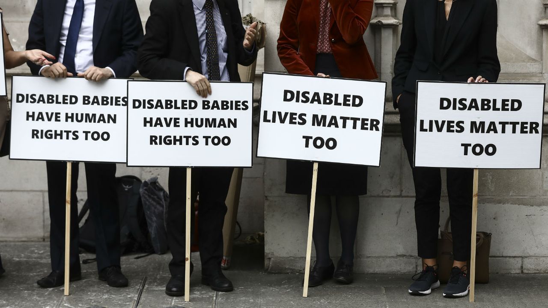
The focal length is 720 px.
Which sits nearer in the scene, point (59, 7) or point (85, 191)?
point (59, 7)

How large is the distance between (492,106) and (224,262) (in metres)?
2.36

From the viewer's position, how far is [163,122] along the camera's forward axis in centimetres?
468

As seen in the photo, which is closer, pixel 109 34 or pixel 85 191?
pixel 109 34

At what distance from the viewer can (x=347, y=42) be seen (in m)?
5.01

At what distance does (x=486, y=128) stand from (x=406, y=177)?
964mm

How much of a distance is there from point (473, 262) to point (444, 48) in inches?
56.8

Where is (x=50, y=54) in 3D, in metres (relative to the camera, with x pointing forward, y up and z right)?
(4.85, 0.67, -1.50)

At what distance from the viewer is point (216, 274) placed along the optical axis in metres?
5.04

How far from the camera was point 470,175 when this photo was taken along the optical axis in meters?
5.01

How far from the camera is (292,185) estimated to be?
531cm

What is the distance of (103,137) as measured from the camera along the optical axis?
189 inches

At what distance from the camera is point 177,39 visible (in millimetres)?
4809

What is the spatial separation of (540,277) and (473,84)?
1760mm

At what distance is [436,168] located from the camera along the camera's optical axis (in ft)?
16.4

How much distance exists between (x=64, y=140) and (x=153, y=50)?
0.85 meters

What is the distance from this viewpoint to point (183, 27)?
4.78 meters

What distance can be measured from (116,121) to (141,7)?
2060 millimetres

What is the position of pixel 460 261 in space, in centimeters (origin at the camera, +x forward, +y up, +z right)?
(501, -75, 130)

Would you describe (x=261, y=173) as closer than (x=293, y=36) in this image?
No

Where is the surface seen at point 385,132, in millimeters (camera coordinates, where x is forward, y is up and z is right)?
(5465, 164, 846)
